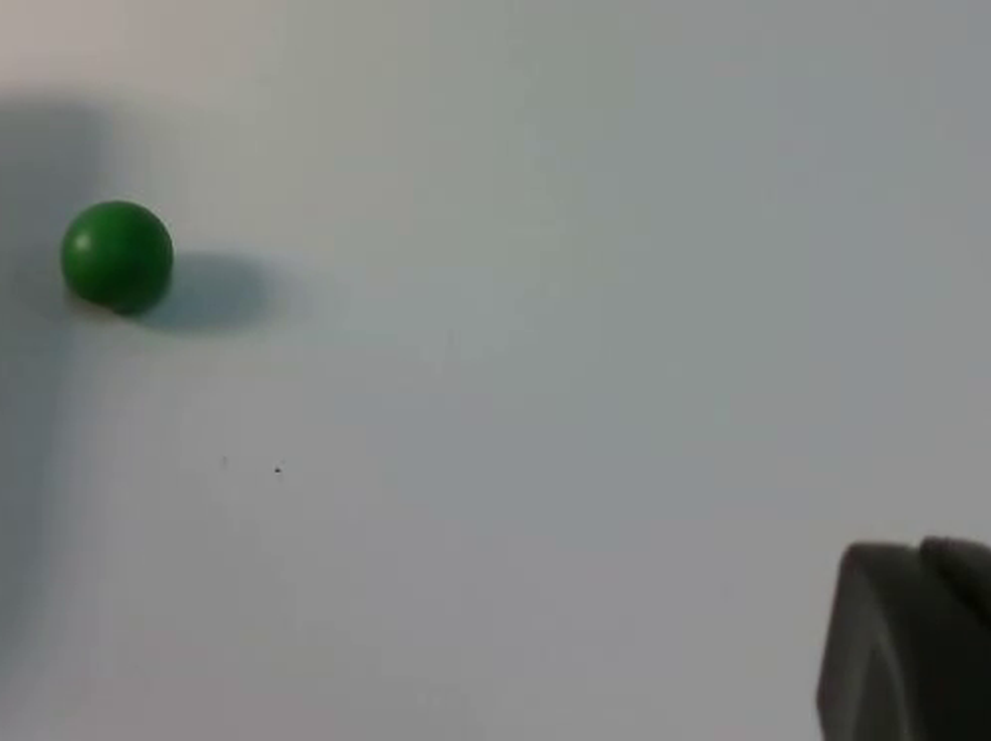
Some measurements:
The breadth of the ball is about 4 centimeters.
